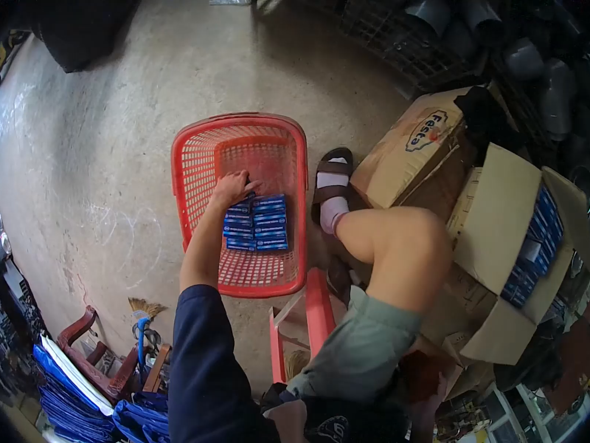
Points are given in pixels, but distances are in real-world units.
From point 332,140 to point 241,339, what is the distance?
0.931 meters

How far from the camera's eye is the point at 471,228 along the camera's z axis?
261 mm

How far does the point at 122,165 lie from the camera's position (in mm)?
678

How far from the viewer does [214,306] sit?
0.877ft

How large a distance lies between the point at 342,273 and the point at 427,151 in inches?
19.75

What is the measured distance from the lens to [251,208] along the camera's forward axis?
673 mm

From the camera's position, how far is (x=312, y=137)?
2.227 feet

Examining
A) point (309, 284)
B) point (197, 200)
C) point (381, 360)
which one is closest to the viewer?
point (381, 360)

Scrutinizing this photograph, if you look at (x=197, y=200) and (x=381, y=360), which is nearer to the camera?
(x=381, y=360)

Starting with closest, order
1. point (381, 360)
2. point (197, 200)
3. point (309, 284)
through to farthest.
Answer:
point (381, 360) → point (197, 200) → point (309, 284)

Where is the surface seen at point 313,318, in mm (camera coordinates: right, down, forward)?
(51, 267, 585)

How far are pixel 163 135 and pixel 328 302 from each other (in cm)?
77.1

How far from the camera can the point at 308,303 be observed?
0.642 metres

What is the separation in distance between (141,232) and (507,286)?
3.629ft

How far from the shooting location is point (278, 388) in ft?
1.304

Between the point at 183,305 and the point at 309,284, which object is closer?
the point at 183,305

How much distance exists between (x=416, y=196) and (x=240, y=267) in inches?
20.91

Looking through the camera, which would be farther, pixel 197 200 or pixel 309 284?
pixel 309 284

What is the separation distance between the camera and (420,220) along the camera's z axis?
254 millimetres

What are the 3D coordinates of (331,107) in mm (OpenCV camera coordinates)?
(116, -360, 642)

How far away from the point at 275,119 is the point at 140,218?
27.38 inches

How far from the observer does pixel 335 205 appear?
0.674 metres

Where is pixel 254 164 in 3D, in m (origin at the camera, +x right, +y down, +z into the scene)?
(-0.130, -0.181, 0.698)
